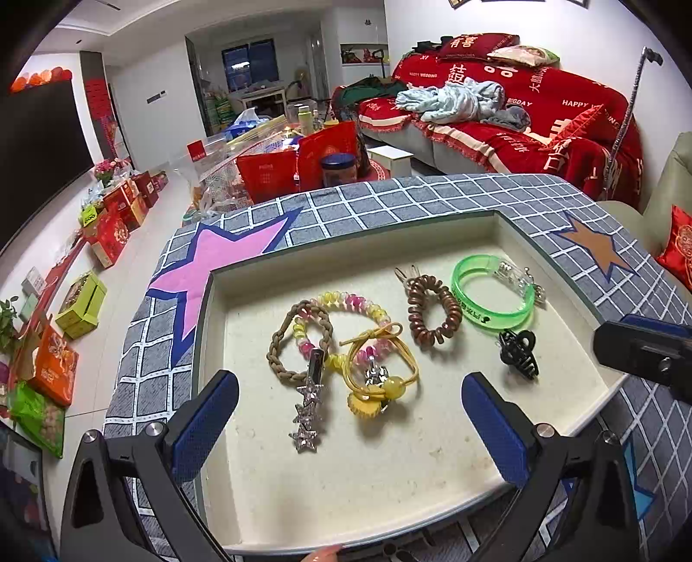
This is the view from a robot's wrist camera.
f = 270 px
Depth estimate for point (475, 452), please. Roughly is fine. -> 12 cm, roughly.
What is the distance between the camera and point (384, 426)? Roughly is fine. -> It's 14 cm away.
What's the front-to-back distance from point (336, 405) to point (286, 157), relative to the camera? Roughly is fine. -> Estimated 40 cm.
